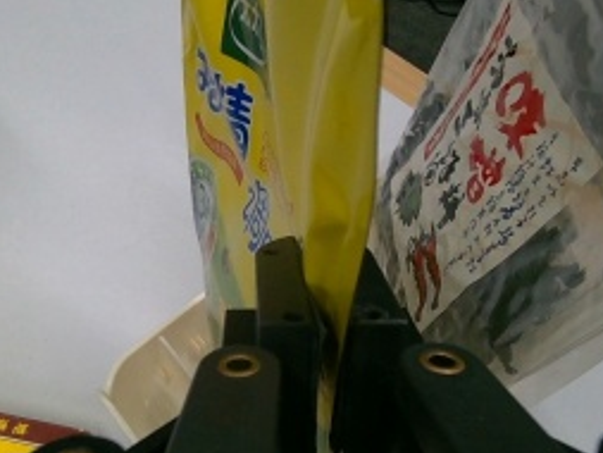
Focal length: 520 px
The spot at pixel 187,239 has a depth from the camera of 35.9cm.
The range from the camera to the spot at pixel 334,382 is 8.2cm.
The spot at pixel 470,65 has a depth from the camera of 23.3cm.
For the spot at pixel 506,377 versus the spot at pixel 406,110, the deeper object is the spot at pixel 406,110.
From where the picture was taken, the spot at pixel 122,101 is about 42.6cm away.
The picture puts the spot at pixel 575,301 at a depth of 15.7cm.
